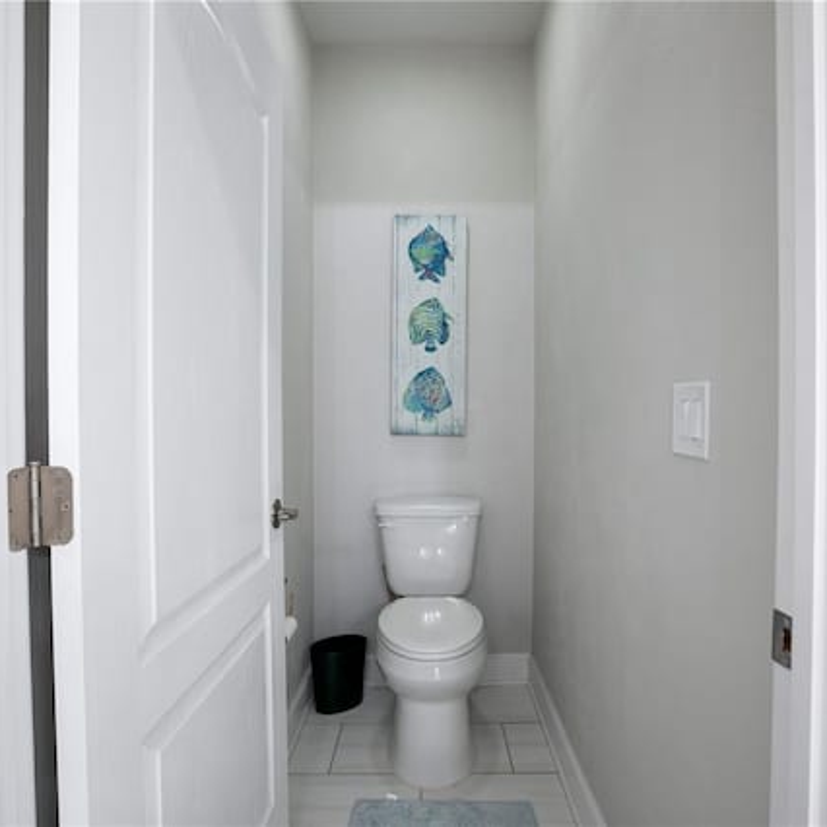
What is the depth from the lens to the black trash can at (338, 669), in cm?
203.5
